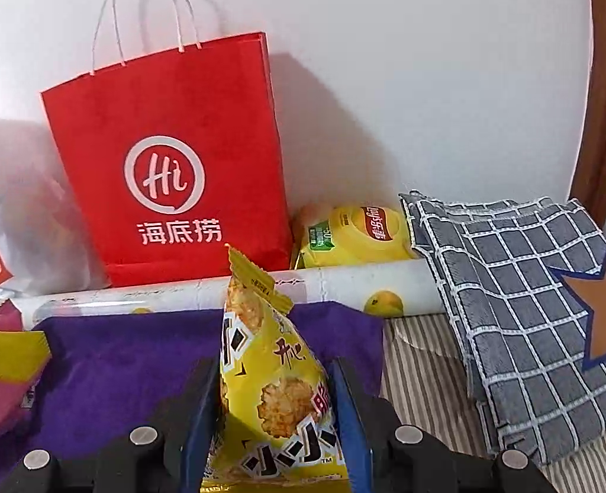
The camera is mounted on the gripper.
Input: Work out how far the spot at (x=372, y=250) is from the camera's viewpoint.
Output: The spot at (x=372, y=250) appears at a camera distance of 41.0 cm.
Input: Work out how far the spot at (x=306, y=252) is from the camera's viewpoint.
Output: The spot at (x=306, y=252) appears at a camera distance of 40.4 cm.
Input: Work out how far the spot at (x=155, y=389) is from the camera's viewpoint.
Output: The spot at (x=155, y=389) appears at a camera distance of 30.1 cm.
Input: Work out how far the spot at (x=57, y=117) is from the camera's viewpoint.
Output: The spot at (x=57, y=117) appears at a camera distance of 28.7 cm.
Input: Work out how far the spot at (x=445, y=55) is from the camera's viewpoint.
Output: The spot at (x=445, y=55) appears at a camera distance of 37.2 cm.
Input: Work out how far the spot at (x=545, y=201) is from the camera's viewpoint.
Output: The spot at (x=545, y=201) appears at a camera distance of 40.6 cm.
